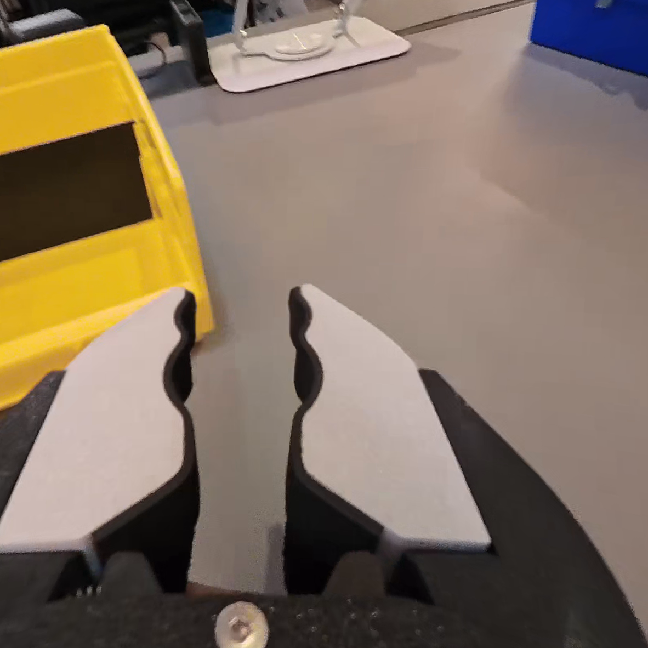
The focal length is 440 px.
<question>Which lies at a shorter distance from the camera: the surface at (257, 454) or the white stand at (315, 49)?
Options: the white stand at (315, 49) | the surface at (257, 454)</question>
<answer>the surface at (257, 454)</answer>
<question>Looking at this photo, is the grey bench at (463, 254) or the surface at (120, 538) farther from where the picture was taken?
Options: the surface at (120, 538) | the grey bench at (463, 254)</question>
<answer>the grey bench at (463, 254)</answer>
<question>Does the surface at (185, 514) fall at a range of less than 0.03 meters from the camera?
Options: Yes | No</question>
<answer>No</answer>
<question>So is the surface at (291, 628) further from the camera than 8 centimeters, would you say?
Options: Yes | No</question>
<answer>No</answer>
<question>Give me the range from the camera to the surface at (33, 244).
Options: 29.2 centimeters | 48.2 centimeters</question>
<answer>29.2 centimeters</answer>
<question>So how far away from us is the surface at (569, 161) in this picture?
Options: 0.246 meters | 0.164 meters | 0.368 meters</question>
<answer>0.368 meters</answer>
